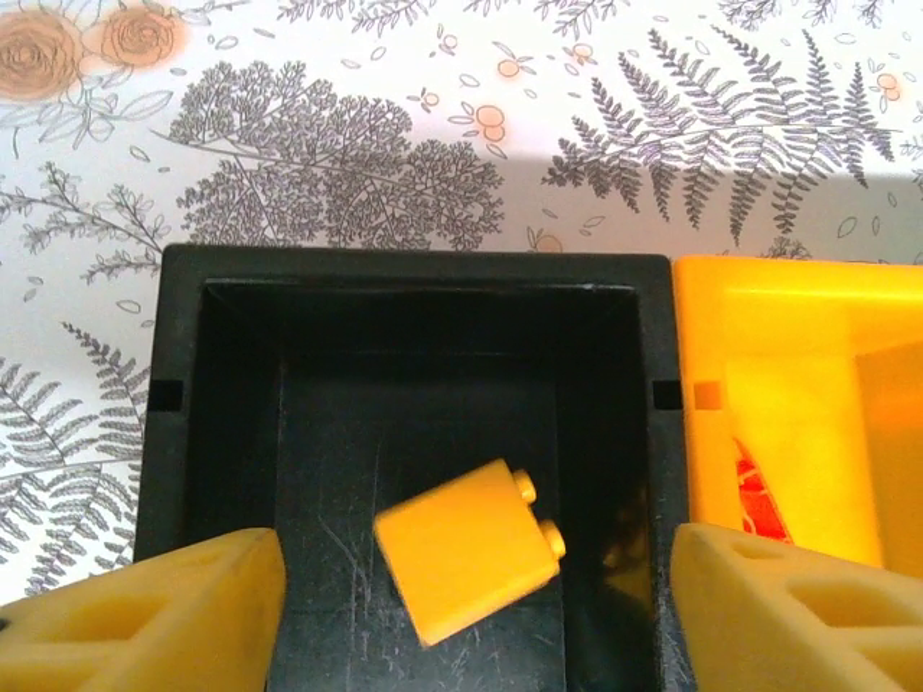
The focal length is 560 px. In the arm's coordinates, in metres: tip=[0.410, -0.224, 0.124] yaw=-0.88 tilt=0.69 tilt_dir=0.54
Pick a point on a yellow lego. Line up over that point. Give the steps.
Yellow lego: at (469, 548)
Spot straight below the gripper: (445, 522)
Offset right in the image ≈ 0.007 m
Offset up in the image ≈ -0.007 m
Image right, in the arm's axes = (cos(yaw), sin(yaw)) = (cos(-0.88), sin(-0.88)) = (0.637, -0.771)
Image up, in the arm's axes = (-sin(yaw), cos(yaw)) = (0.771, 0.637)
Move = offset right · image right + offset up · image up = 0.007 · (0.637, -0.771) + (-0.007) · (0.771, 0.637) = (-0.001, -0.010) m
Target = tip + move = (0.410, -0.224) + (-0.001, -0.010) = (0.409, -0.234) m
Length of the move = √((-0.001)² + (-0.010)²) = 0.010 m
Lined up before moving (within 0.02 m)? 0.010 < 0.02, so yes
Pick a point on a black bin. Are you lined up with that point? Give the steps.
Black bin: at (418, 264)
Spot straight below the gripper: (445, 522)
Offset right in the image ≈ -0.009 m
Offset up in the image ≈ 0.061 m
Image right, in the arm's axes = (cos(yaw), sin(yaw)) = (cos(-0.88), sin(-0.88)) = (0.637, -0.771)
Image up, in the arm's axes = (-sin(yaw), cos(yaw)) = (0.771, 0.637)
Move = offset right · image right + offset up · image up = -0.009 · (0.637, -0.771) + 0.061 · (0.771, 0.637) = (0.041, 0.046) m
Target = tip + move = (0.410, -0.224) + (0.041, 0.046) = (0.451, -0.178) m
Length of the move = √(0.041² + 0.046²) = 0.062 m
Lined up (within 0.02 m)? 0.062 ≥ 0.02, so no
